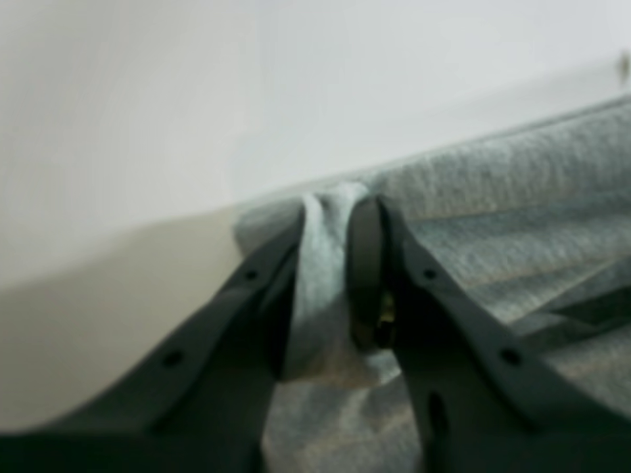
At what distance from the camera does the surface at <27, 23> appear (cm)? 17.2 centimeters
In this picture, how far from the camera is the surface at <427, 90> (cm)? 14.1 centimeters
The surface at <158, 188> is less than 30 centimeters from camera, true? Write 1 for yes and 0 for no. 1
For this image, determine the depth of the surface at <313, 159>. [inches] 6.1 inches
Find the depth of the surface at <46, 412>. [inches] 8.5 inches
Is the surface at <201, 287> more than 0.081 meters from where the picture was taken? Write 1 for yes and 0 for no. 1
